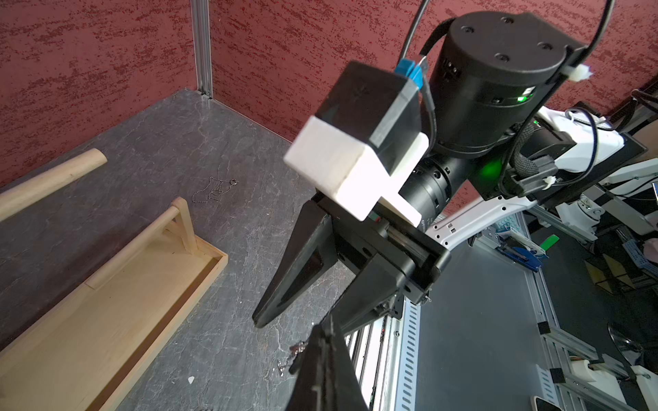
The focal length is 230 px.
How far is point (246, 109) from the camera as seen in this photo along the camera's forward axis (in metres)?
0.815

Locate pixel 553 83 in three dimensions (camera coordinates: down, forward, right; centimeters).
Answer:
(-6.9, 13.9, 13.7)

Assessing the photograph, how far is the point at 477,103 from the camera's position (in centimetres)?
13.1

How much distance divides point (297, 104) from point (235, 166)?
10.91 inches

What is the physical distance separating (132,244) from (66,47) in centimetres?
41.1

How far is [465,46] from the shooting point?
0.126 meters

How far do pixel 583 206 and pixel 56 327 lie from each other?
1.622 meters

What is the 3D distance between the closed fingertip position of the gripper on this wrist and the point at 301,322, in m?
0.412

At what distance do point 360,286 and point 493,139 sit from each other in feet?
0.404

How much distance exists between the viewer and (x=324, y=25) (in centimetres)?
58.0

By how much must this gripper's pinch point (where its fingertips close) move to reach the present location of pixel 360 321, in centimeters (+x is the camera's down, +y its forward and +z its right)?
(1.6, 4.4, 2.0)

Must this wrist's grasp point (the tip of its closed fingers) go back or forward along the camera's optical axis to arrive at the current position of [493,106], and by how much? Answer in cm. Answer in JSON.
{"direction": "forward", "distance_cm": 3.4}

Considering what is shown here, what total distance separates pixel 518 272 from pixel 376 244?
0.884 m

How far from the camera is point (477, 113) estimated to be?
0.135 m

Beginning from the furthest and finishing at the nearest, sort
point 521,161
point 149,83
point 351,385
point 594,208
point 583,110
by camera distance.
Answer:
point 594,208, point 149,83, point 583,110, point 521,161, point 351,385

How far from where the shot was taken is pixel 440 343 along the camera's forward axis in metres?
0.535

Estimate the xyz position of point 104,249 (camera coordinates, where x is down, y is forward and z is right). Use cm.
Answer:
(7.8, 42.4, -40.8)

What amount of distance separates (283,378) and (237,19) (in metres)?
0.817

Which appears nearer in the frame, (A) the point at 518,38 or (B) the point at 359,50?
(A) the point at 518,38

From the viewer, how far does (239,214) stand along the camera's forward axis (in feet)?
1.825

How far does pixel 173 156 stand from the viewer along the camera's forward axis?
1.920ft

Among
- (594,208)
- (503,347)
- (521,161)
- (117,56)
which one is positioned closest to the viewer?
(521,161)

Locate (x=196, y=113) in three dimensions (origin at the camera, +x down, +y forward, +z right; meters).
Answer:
(-0.256, 0.695, -0.391)

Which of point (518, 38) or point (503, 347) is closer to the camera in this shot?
point (518, 38)

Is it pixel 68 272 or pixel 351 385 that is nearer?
pixel 351 385

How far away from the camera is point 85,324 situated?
0.358 metres

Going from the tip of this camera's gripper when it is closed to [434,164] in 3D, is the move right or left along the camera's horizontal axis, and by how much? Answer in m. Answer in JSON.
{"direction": "right", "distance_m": 0.083}
